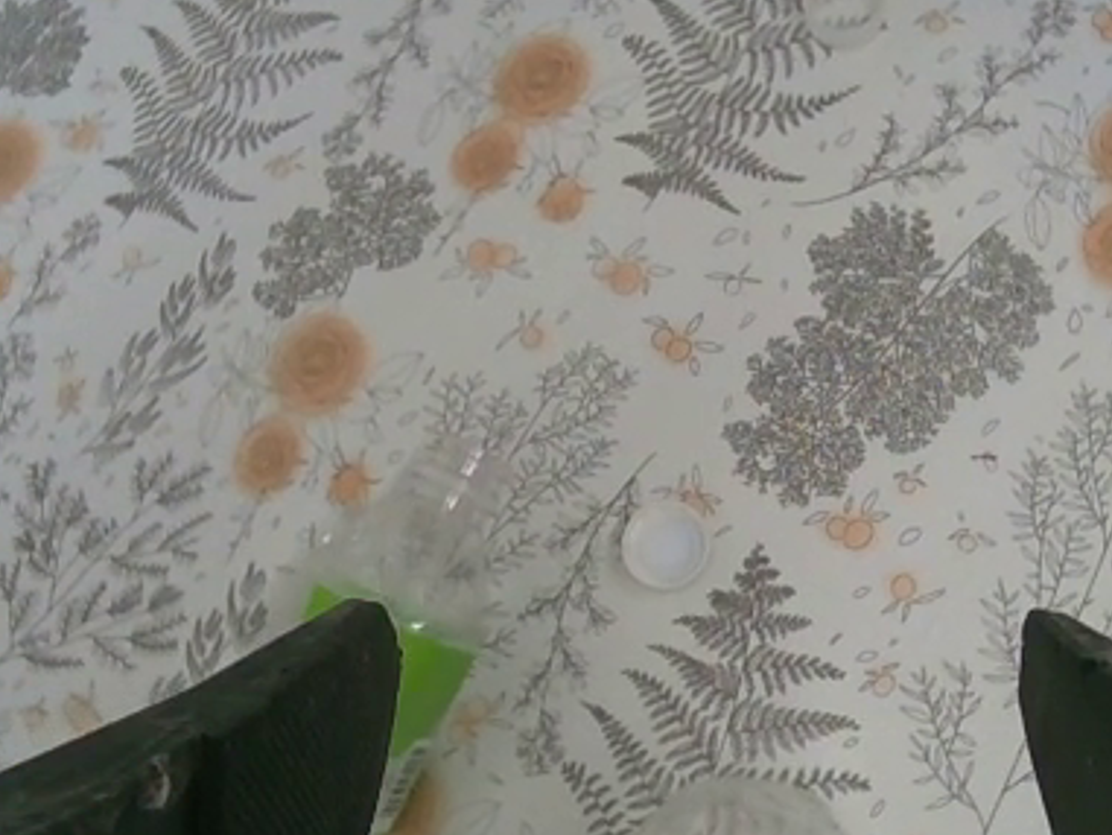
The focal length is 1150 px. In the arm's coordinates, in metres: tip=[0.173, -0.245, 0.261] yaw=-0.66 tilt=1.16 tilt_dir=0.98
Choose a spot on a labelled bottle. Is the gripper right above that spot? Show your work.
Labelled bottle: pixel (407, 553)
Spot straight below the gripper: (831, 743)
Gap right in the picture ≈ -0.156 m
Gap up in the picture ≈ 0.071 m
Picture right, in the arm's axes = (cos(yaw), sin(yaw)) = (cos(-0.66), sin(-0.66)) = (0.790, -0.613)
Picture up, in the arm's axes = (-sin(yaw), cos(yaw)) = (0.613, 0.790)
Move = gap right × picture right + gap up × picture up = -0.156 × (0.790, -0.613) + 0.071 × (0.613, 0.790) = (-0.080, 0.152) m
Target = tip + move = (0.173, -0.245) + (-0.080, 0.152) = (0.093, -0.093) m
Distance to move = √((-0.080)² + 0.152²) = 0.172 m
Lined up (within 0.02 m)? 0.172 ≥ 0.02, so no
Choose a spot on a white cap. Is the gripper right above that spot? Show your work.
White cap: pixel (666, 541)
Spot straight below the gripper: (831, 743)
Gap right in the picture ≈ -0.057 m
Gap up in the picture ≈ 0.071 m
Picture right, in the arm's axes = (cos(yaw), sin(yaw)) = (cos(-0.66), sin(-0.66)) = (0.790, -0.613)
Picture up, in the arm's axes = (-sin(yaw), cos(yaw)) = (0.613, 0.790)
Move = gap right × picture right + gap up × picture up = -0.057 × (0.790, -0.613) + 0.071 × (0.613, 0.790) = (-0.002, 0.091) m
Target = tip + move = (0.173, -0.245) + (-0.002, 0.091) = (0.171, -0.154) m
Distance to move = √((-0.002)² + 0.091²) = 0.091 m
Lined up (within 0.02 m)? 0.091 ≥ 0.02, so no
